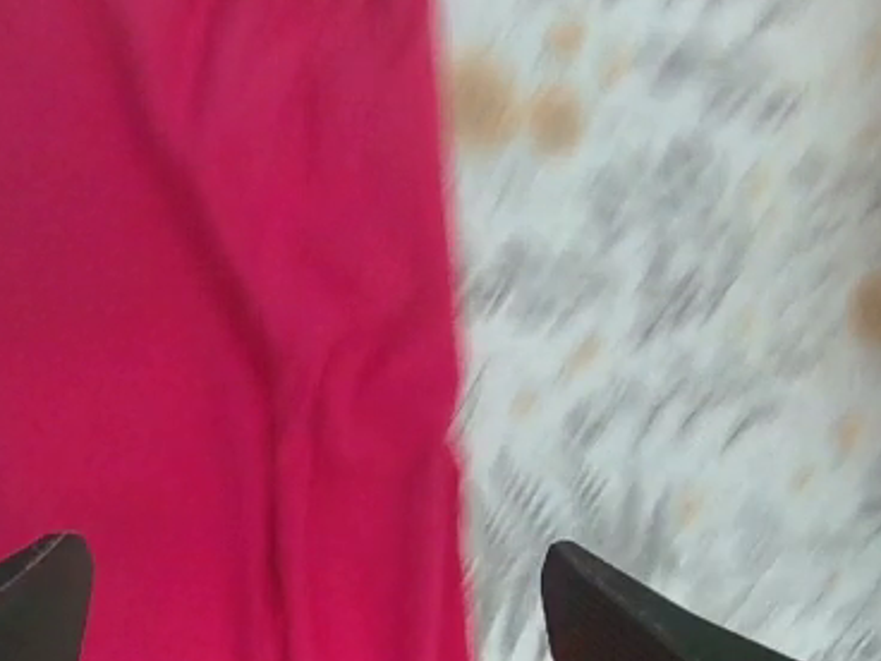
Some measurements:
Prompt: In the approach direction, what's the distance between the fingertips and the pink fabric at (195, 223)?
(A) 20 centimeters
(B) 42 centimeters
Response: A

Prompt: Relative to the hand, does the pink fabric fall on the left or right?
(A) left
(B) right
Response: A

